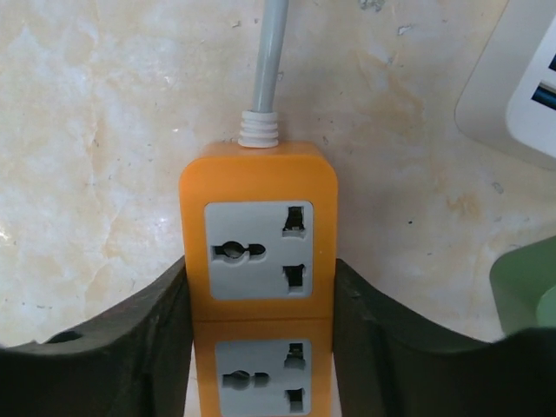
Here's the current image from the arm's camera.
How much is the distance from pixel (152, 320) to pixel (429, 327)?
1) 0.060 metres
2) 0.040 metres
1
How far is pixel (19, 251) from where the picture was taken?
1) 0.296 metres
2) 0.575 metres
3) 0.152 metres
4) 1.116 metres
3
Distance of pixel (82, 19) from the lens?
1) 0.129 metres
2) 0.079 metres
1
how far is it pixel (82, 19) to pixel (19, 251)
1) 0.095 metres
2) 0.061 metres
1
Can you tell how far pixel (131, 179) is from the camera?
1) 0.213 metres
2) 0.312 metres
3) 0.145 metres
3
